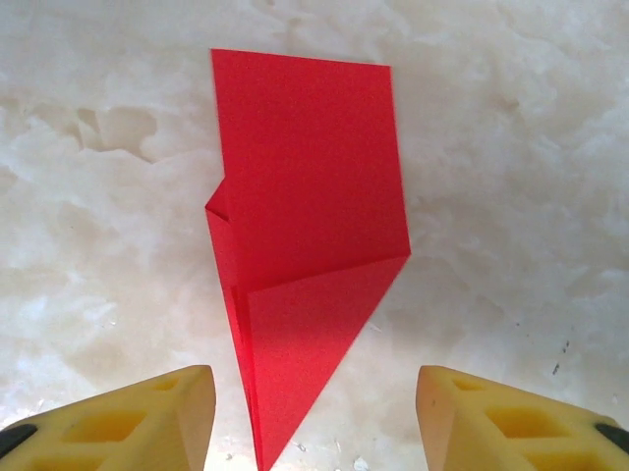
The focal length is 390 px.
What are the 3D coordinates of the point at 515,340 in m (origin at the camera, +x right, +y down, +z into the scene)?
(0.112, 0.056, 0.214)

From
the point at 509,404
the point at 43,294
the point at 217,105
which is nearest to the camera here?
the point at 509,404

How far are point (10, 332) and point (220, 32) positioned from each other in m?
0.18

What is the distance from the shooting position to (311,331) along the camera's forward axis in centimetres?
18.6

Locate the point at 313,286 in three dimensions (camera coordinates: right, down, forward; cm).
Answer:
(-0.1, 2.2, 18.4)

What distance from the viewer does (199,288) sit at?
19.4cm

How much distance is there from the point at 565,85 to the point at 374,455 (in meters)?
0.24

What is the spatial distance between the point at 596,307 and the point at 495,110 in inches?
5.09

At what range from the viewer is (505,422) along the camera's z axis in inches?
2.83

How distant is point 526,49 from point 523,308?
0.16 meters

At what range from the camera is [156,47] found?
0.666ft

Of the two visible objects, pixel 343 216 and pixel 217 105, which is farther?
pixel 343 216

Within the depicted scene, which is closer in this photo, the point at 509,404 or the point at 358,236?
the point at 509,404

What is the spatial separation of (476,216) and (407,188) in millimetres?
43

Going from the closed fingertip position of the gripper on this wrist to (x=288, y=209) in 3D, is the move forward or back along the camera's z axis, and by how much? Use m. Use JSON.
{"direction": "forward", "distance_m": 0.086}

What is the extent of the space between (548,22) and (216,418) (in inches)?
11.78

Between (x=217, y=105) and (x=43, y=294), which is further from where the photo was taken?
(x=43, y=294)

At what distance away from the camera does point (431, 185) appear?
0.22 m

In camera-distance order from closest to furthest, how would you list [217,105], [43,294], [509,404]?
1. [509,404]
2. [217,105]
3. [43,294]

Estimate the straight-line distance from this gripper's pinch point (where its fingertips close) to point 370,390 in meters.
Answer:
0.12

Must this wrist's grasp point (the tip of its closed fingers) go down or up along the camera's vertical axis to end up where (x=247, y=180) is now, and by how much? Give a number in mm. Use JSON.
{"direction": "up", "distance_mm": 62}

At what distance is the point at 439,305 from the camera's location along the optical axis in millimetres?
210

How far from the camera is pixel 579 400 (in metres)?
0.21

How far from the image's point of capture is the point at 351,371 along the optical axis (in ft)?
0.66

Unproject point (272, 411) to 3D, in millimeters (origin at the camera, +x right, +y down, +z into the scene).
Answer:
(-20, 81, 182)

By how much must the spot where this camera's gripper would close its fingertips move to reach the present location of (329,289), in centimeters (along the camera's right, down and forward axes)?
(0.7, -1.1, 9.6)

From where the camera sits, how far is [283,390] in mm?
183
